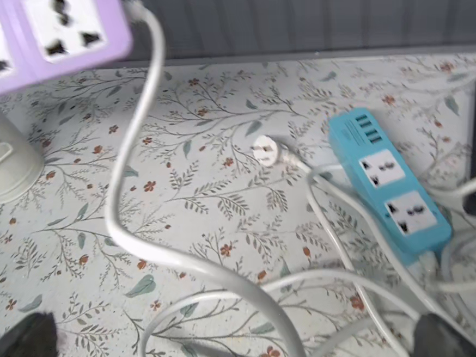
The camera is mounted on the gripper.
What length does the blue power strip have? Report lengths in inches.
Approx. 6 inches

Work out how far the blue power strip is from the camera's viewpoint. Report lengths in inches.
Approx. 13 inches

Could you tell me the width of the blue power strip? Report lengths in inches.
Approx. 2 inches

